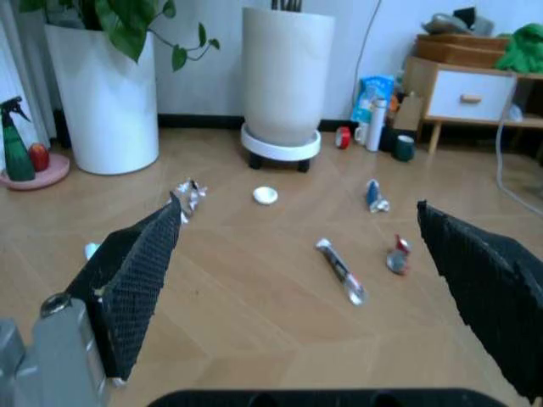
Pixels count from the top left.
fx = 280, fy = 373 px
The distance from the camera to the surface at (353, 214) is 42.0 inches.
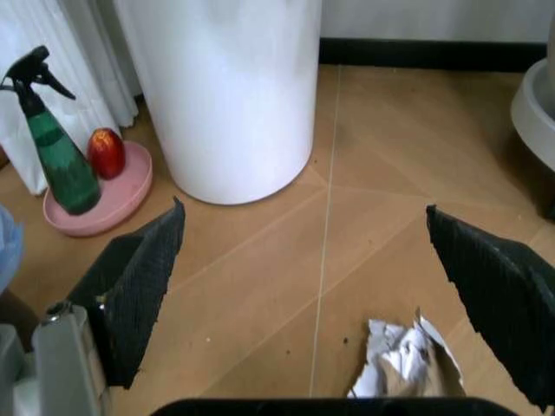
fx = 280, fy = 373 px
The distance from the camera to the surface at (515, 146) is 23.9 inches.
